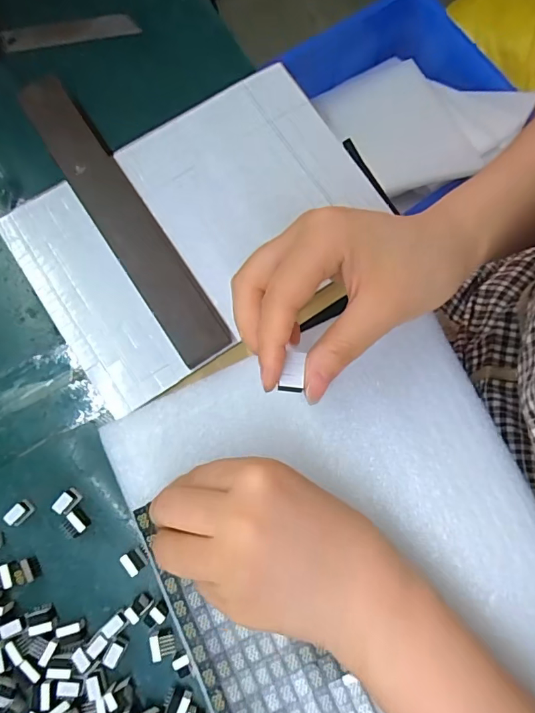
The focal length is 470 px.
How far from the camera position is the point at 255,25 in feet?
3.939

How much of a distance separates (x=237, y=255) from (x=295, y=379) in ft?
0.382

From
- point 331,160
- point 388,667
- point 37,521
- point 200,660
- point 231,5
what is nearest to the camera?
point 388,667

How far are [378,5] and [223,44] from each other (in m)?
0.795

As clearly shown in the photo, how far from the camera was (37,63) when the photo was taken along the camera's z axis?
32.0 cm

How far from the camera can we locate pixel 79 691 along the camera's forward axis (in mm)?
244

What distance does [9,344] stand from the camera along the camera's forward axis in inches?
11.35

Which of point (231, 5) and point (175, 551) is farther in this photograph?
point (231, 5)

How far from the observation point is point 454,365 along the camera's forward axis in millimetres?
279

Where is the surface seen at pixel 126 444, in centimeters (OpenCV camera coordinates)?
(-8.1, 5.1, 26.8)

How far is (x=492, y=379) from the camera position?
339mm

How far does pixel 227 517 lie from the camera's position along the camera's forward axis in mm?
191

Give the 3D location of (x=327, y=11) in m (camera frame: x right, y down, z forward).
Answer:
(0.156, -0.900, 1.213)

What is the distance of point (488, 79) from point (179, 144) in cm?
87.4

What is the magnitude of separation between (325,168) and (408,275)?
133 mm

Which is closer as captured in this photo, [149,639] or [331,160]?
[149,639]

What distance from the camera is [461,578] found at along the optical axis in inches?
10.09

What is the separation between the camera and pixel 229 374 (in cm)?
27.5

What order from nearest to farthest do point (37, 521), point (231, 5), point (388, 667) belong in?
point (388, 667), point (37, 521), point (231, 5)

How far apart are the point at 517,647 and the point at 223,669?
0.157 meters

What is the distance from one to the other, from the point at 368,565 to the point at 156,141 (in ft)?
0.919

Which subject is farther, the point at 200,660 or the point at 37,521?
the point at 37,521

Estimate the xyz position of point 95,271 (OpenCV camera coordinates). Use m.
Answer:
(-0.105, -0.052, 0.284)
